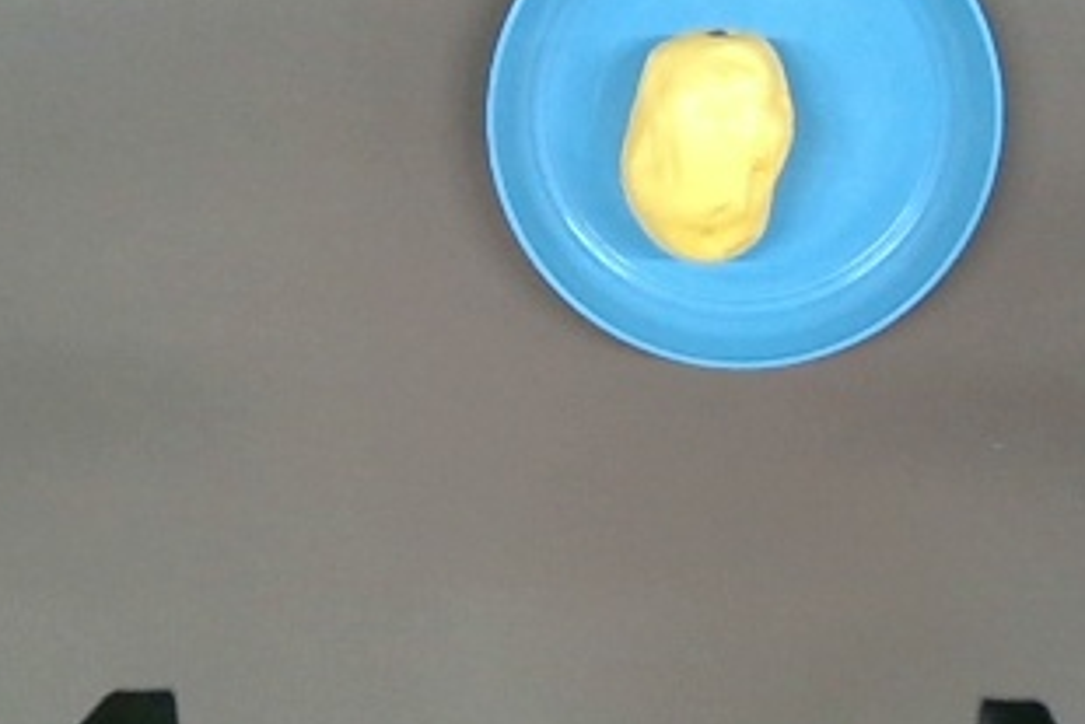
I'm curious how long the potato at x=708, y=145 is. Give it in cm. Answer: 8.9 centimeters
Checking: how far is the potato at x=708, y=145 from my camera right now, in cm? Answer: 50.5 centimeters
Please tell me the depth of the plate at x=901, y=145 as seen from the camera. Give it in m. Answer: 0.543 meters
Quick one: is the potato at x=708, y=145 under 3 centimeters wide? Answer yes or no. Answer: no
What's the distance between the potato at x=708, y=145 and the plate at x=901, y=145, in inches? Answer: 3.4 inches
